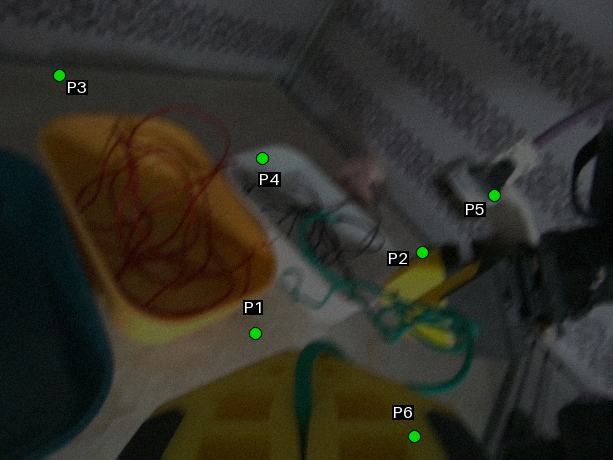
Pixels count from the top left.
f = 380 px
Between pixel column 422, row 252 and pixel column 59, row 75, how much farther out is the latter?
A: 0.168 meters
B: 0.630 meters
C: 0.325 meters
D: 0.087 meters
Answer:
A: 0.168 meters
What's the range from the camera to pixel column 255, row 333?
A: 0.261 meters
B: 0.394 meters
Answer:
B: 0.394 meters
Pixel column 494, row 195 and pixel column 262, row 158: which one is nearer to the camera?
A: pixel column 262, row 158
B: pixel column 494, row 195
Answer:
B: pixel column 494, row 195
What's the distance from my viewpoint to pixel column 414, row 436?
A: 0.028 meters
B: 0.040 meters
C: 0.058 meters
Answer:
C: 0.058 meters
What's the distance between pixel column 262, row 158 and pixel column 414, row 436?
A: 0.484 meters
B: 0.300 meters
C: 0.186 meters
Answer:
A: 0.484 meters
